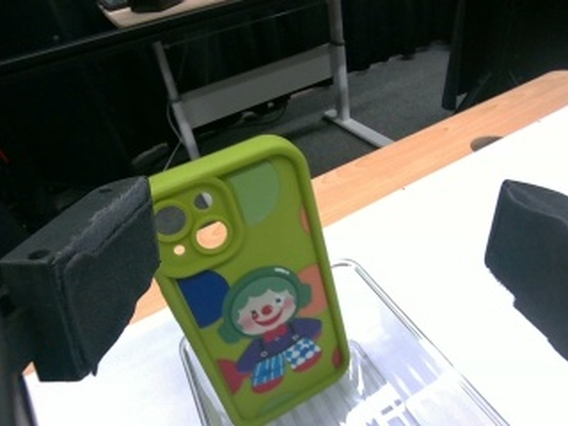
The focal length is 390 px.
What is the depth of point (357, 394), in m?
0.223
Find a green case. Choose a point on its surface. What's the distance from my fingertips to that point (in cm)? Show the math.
Where the fingertips would meet: pixel (328, 220), depth ≈ 11.2 cm
Green case: pixel (244, 274), depth ≈ 17.3 cm
Ahead = object depth - fingertip depth = 17.3 - 11.2 = 6.1 cm
Right of the fingertips ≈ -3.2 cm
Down from the fingertips ≈ 2.5 cm
Distance = √(ahead² + right² + down²) = √(6.1² + (-3.2)² + 2.5²) = 7.3 cm
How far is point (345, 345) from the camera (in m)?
0.217
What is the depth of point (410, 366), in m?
0.234
